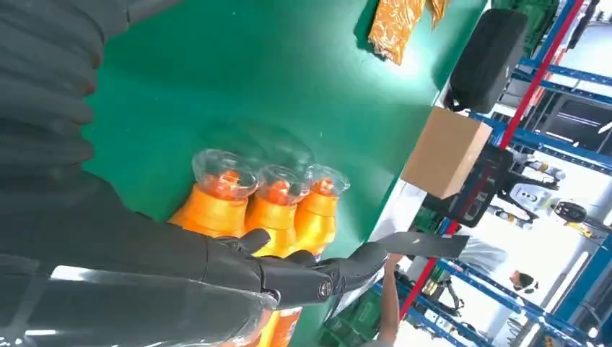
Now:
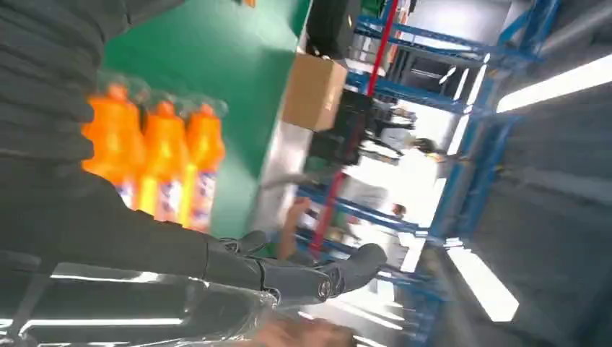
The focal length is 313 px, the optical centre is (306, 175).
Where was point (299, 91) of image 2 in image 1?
[430, 150]
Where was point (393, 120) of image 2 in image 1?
[530, 175]
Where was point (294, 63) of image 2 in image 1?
[428, 119]
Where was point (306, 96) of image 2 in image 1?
[437, 157]
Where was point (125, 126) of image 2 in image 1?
[227, 224]
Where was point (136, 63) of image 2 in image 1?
[258, 136]
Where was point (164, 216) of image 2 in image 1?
hidden
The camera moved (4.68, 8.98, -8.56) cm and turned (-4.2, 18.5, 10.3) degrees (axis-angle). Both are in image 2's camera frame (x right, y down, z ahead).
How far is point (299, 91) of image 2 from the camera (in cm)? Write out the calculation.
Same point in image 1: (430, 150)
Lens distortion: small
Corrected for the turn = (430, 150) rotated by (4.2, -18.5, -10.3) degrees = (316, 117)
Disparity in y = 117 - 91 = 26 px
Pixels from centre = 117 - 175 = -58 px
Depth = (focal length * move down - pixels from centre * move ahead) / disparity = (313 * 8.98 - (-58) * (-8.56)) / 26 = (2810.74 - 496.48) / 26 = 2314.26 / 26 = 89.0 cm
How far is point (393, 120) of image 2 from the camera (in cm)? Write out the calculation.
Same point in image 1: (530, 175)
Lens distortion: small
Corrected for the turn = (530, 175) rotated by (4.2, -18.5, -10.3) degrees = (399, 128)
Disparity in y = 128 - 120 = 8 px, too small to triangulate
Estimated depth: about 328.1 cm
